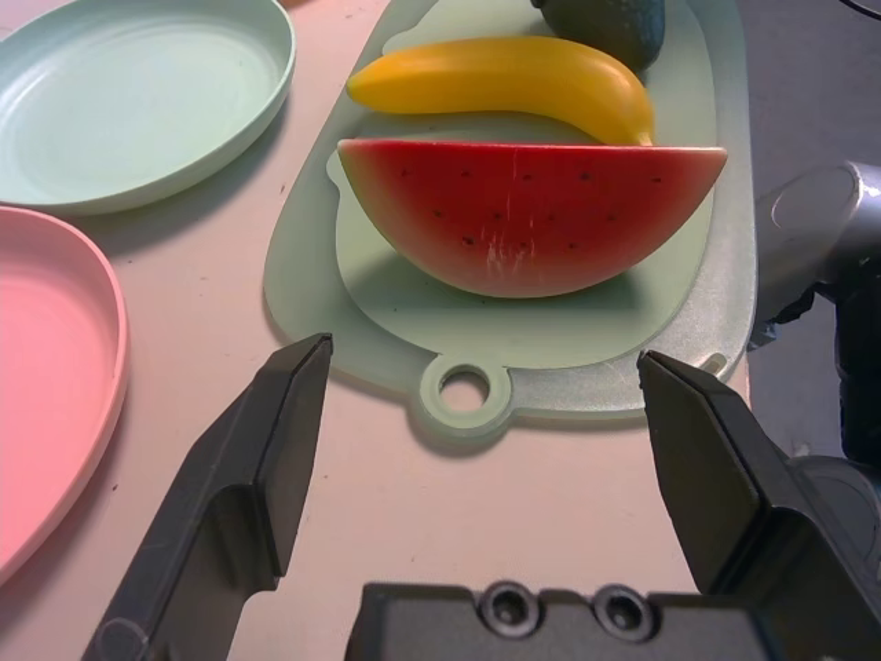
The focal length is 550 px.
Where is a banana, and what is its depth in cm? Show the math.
Location: (548, 76)
Opposite edges: (375, 62), (649, 100)
Span in the image = sqrt((649 - 375)^2 + (100 - 62)^2) = 277 px
True span: about 13.4 cm
Depth = focal length * true span / span in the image = 550 * 13.4 / 277 = 26.6 cm
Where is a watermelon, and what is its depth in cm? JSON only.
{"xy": [510, 221], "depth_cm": 19.2}
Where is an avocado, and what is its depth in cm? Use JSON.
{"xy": [625, 28], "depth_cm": 27.7}
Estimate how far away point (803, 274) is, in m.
0.432
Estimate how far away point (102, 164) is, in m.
0.299
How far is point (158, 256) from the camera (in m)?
0.270
